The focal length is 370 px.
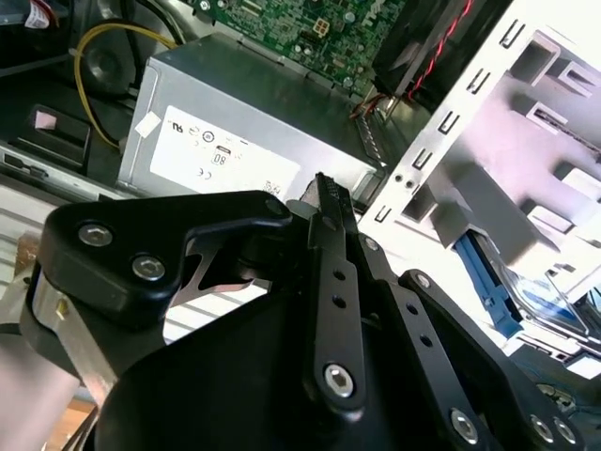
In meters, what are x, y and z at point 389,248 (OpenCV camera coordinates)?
(0.104, 0.030, 0.431)

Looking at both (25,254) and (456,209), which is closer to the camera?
(456,209)

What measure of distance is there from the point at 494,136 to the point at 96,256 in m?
0.37

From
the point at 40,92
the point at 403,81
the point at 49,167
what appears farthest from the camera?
the point at 40,92

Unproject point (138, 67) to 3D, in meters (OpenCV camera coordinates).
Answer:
(-0.143, -0.138, 0.328)

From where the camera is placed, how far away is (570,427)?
82 millimetres

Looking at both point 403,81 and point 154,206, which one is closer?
point 154,206

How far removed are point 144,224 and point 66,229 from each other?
1.6 cm

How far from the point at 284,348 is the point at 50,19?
30.5cm

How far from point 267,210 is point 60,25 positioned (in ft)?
0.93

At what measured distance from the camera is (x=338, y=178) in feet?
0.70

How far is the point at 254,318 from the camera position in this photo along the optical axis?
81mm

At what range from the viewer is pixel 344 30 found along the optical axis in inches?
11.72

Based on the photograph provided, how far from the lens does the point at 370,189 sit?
21.6 centimetres

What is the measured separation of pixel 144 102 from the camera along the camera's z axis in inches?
7.72

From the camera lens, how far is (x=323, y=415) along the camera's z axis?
0.198 ft

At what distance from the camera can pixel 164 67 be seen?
7.34 inches

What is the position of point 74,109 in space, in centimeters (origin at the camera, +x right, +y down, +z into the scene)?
(-18.4, -9.3, 30.2)

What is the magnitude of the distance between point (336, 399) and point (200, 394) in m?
0.02

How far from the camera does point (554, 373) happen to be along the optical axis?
1.74 metres

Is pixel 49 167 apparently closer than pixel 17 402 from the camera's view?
Yes

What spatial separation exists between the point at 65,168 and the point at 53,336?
0.527ft

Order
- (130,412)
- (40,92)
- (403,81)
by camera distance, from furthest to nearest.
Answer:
1. (40,92)
2. (403,81)
3. (130,412)
